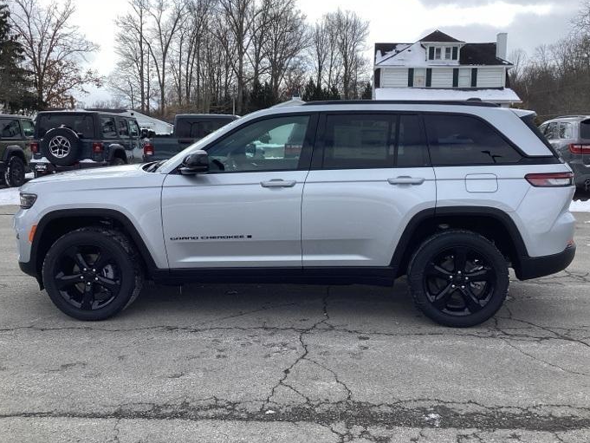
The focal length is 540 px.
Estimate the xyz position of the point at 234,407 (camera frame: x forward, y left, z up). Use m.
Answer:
(3.26, 0.36, -1.11)

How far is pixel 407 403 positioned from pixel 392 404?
91mm

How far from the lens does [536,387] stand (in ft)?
11.3

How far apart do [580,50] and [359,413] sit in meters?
37.8

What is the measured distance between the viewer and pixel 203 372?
372 cm

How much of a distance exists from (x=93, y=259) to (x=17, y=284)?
1720mm

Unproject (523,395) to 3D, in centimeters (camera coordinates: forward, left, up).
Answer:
(334, -143, -108)

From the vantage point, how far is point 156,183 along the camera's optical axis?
451cm

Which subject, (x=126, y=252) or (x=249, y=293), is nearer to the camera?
(x=126, y=252)

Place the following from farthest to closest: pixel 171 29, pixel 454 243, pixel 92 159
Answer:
1. pixel 171 29
2. pixel 92 159
3. pixel 454 243

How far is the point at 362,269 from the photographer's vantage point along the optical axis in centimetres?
444

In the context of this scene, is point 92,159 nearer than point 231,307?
No

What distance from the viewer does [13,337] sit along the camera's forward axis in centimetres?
442

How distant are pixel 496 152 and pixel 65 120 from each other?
12038 mm

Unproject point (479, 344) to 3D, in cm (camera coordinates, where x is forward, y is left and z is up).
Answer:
(415, -143, -95)

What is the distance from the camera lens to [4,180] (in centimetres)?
1613

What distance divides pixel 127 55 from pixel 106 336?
203 feet

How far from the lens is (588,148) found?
11.9 m

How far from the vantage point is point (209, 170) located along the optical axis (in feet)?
14.8

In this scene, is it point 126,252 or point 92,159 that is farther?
point 92,159

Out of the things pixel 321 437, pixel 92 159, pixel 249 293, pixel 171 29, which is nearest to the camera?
pixel 321 437

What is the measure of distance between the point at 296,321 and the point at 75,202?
2097mm

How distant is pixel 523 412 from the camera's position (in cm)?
315
